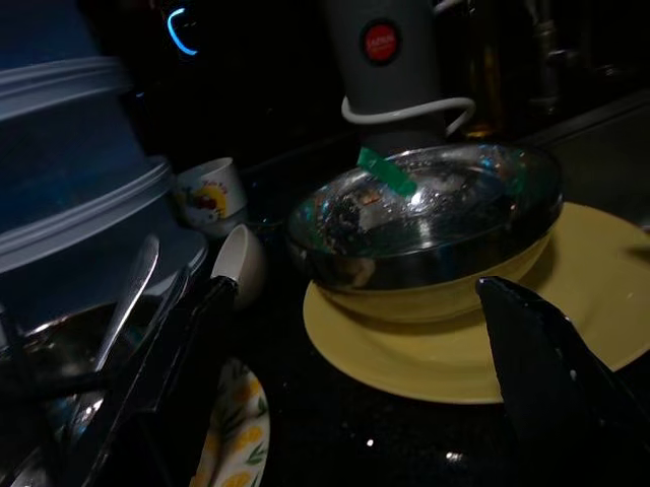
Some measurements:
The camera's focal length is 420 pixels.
Which has the larger distance to the camera, the yellow bowl located at (438, 295) or the point at (516, 365)? -> the yellow bowl located at (438, 295)
Depth estimate for the point at (210, 265), please. -> 451 millimeters
How far away from the viewer does the point at (516, 384) sit? -> 88 millimeters
